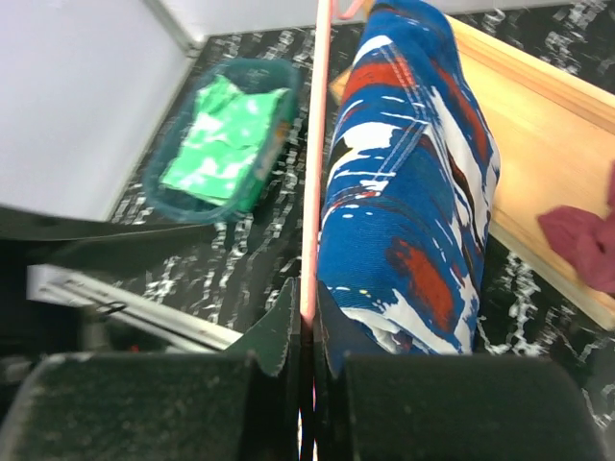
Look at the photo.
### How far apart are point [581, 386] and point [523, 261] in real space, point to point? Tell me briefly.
Approximately 16.1 cm.

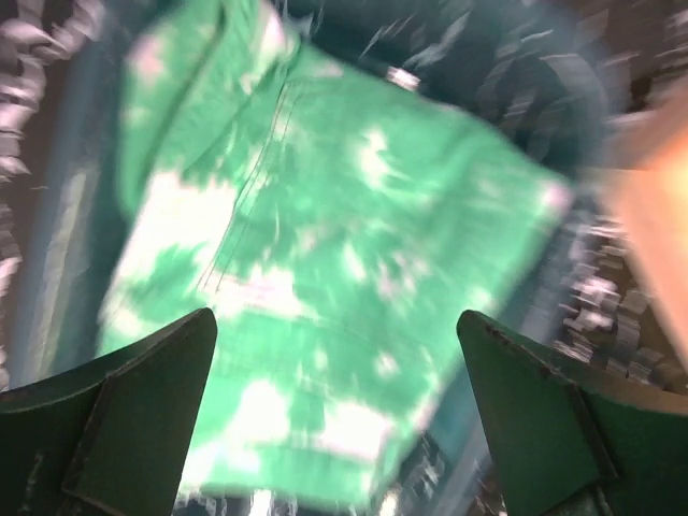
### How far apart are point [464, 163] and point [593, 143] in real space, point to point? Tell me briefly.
Approximately 14.3 cm.

